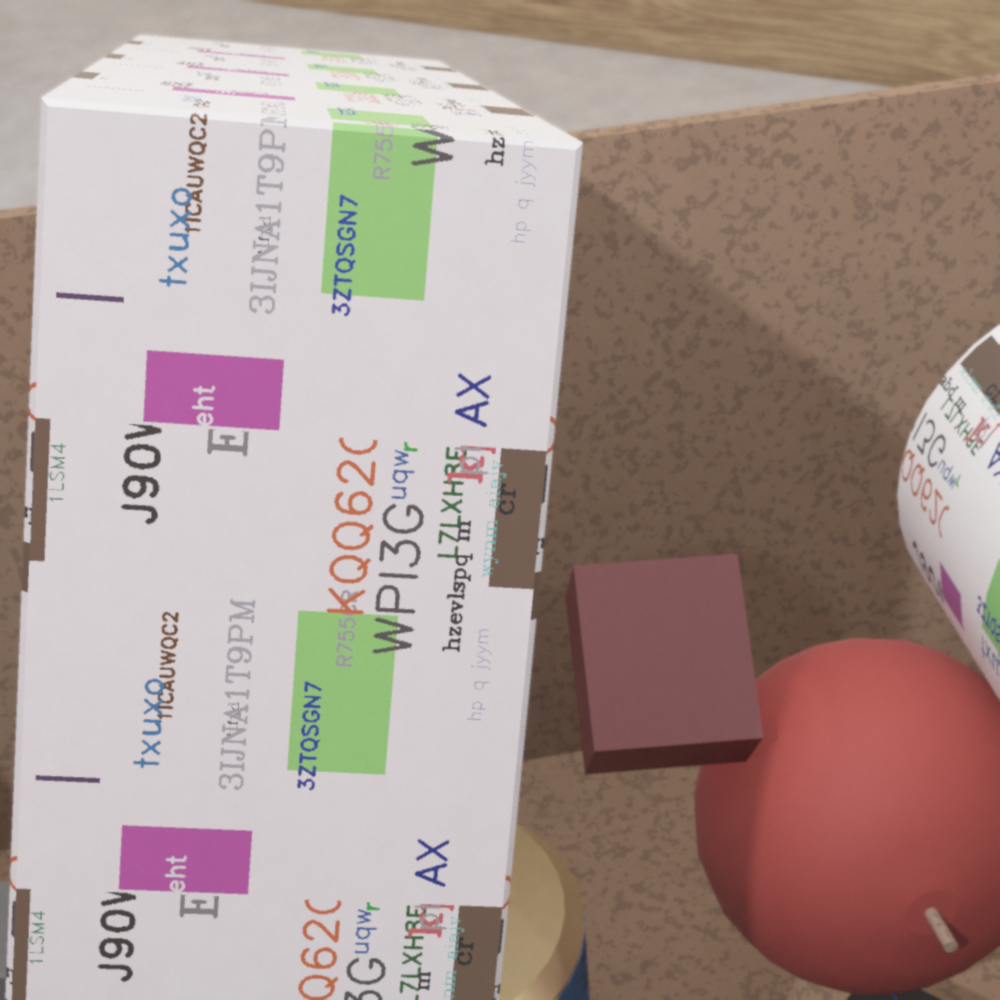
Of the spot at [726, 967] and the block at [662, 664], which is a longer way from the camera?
the spot at [726, 967]

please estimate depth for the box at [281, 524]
25.2 cm

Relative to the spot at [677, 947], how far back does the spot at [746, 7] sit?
271.7 cm

